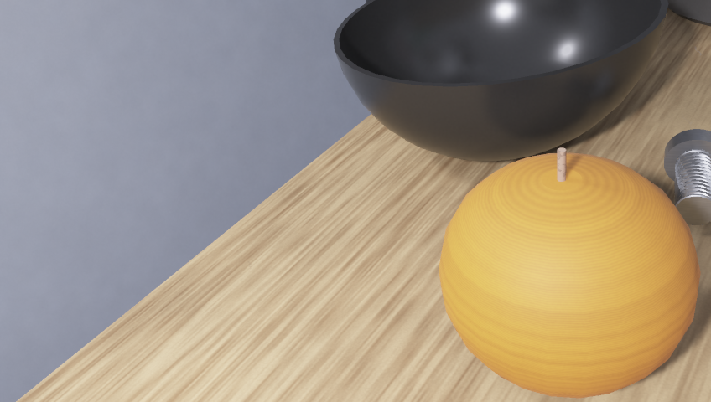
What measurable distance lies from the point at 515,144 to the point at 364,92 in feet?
0.245

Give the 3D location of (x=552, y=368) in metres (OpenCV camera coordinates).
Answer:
(0.056, 0.047, 0.181)

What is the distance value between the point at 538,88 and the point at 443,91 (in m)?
0.039

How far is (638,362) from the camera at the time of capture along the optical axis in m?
0.179

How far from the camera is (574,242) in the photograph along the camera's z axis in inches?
6.84

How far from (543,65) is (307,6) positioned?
50.0 centimetres

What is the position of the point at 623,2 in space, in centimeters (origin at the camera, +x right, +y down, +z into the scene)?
(14.4, -10.7, 34.4)

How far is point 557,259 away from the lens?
0.173 metres

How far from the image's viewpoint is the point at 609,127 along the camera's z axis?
340 millimetres

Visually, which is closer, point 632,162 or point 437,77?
point 632,162

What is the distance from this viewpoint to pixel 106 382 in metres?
0.258

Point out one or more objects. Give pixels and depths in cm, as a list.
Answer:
- bowl [494, 54]: 39.9 cm

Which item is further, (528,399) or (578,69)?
(578,69)

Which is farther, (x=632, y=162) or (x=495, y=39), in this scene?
(x=495, y=39)

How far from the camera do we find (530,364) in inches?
7.23

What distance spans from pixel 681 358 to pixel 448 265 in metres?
0.090

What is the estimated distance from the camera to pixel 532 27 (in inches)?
15.39

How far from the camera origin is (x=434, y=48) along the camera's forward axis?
40.0 centimetres
